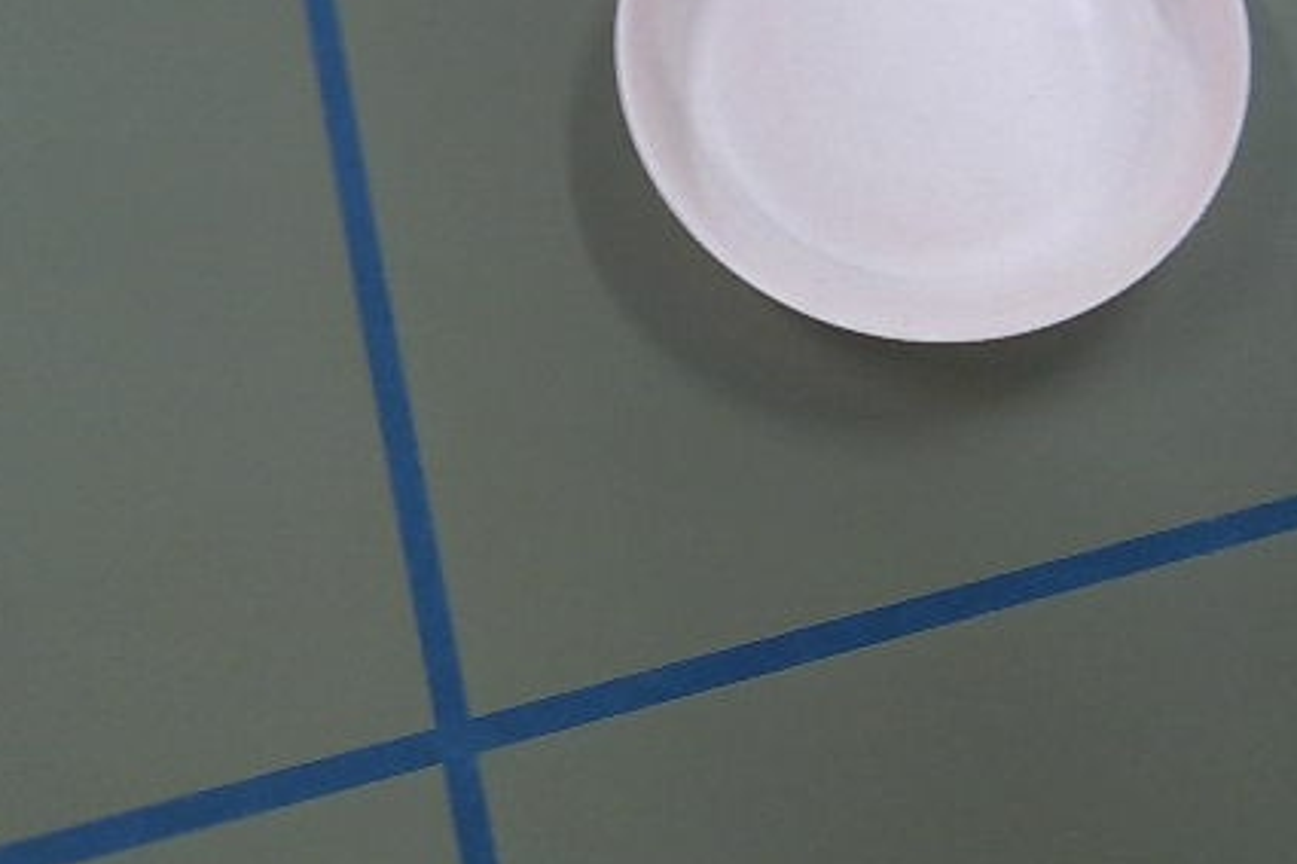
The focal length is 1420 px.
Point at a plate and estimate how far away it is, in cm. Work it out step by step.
Location: (932, 22)
Opposite edges: (617, 50), (1246, 50)
Size in the image = 1246 - 617 = 629 px
Physical size ≈ 20.1 cm
Distance from the camera = focal length × physical size / size in the image = 1420 × 20.1 / 629 = 45.4 cm
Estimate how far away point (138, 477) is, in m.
0.43
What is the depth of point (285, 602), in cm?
42.5
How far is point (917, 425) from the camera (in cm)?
44.7
